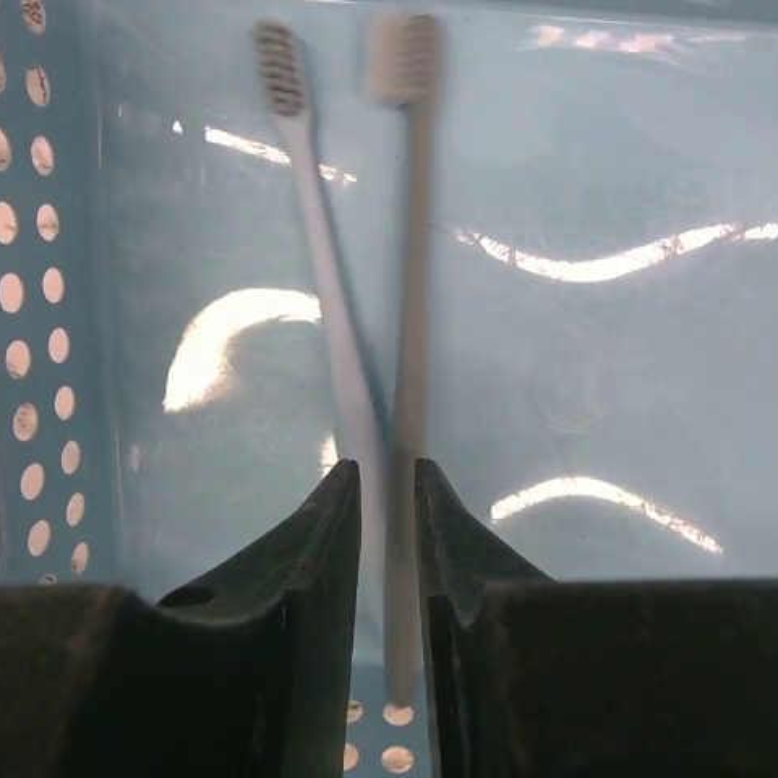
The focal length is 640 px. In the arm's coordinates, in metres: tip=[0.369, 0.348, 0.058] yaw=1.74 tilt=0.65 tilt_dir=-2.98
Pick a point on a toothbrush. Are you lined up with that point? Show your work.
Toothbrush: pixel (402, 73)
Going straight down, the gripper lands at: (393, 435)
Gap right in the image ~ 0.005 m
Gap up in the image ~ 0.095 m
Image right, in the arm's axes = (cos(yaw), sin(yaw)) = (cos(1.74), sin(1.74)) = (-0.168, 0.986)
Image up, in the arm's axes = (-sin(yaw), cos(yaw)) = (-0.986, -0.168)
Move = gap right * image right + gap up * image up = 0.005 * (-0.168, 0.986) + 0.095 * (-0.986, -0.168) = (-0.095, -0.011) m
Goal = tip + move = (0.369, 0.348) + (-0.095, -0.011) = (0.274, 0.337) m
Distance to move = sqrt((-0.095)**2 + (-0.011)**2) = 0.096 m
Lined up (within 0.02 m)? 0.096 >= 0.02, so no
